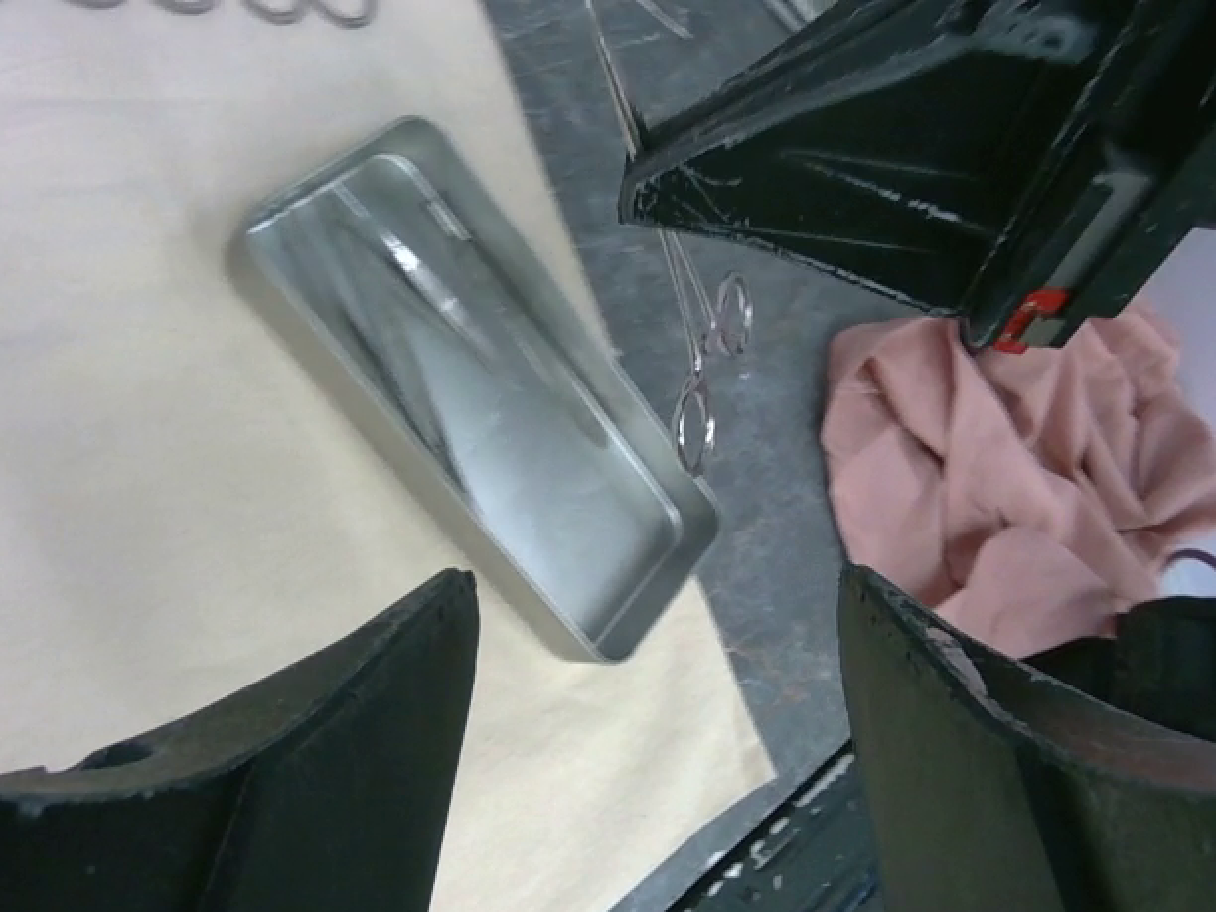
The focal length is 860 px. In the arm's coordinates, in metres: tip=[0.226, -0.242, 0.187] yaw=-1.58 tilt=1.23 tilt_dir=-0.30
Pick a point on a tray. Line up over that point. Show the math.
Tray: pixel (386, 267)
Going straight down, the gripper lands at: (324, 636)
Gap right in the picture ≈ 0.009 m
Gap up in the picture ≈ 0.133 m
Picture right, in the arm's axes = (cos(yaw), sin(yaw)) = (cos(-1.58), sin(-1.58)) = (-0.009, -1.000)
Picture up, in the arm's axes = (-sin(yaw), cos(yaw)) = (1.000, -0.009)
Move = gap right · picture right + gap up · picture up = 0.009 · (-0.009, -1.000) + 0.133 · (1.000, -0.009) = (0.133, -0.010) m
Goal = tip + move = (0.226, -0.242) + (0.133, -0.010) = (0.359, -0.252) m
Length of the move = √(0.133² + (-0.010)²) = 0.133 m
Lined up before the move (within 0.02 m)? 0.133 ≥ 0.02, so no
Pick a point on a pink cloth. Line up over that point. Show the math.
Pink cloth: pixel (1028, 471)
Going straight down, the gripper lands at: (324, 636)
Gap right in the picture ≈ 0.394 m
Gap up in the picture ≈ 0.110 m
Picture right, in the arm's axes = (cos(yaw), sin(yaw)) = (cos(-1.58), sin(-1.58)) = (-0.009, -1.000)
Picture up, in the arm's axes = (-sin(yaw), cos(yaw)) = (1.000, -0.009)
Move = gap right · picture right + gap up · picture up = 0.394 · (-0.009, -1.000) + 0.110 · (1.000, -0.009) = (0.106, -0.395) m
Goal = tip + move = (0.226, -0.242) + (0.106, -0.395) = (0.332, -0.637) m
Length of the move = √(0.106² + (-0.395)²) = 0.409 m
Lined up before the move (within 0.02 m)? 0.409 ≥ 0.02, so no
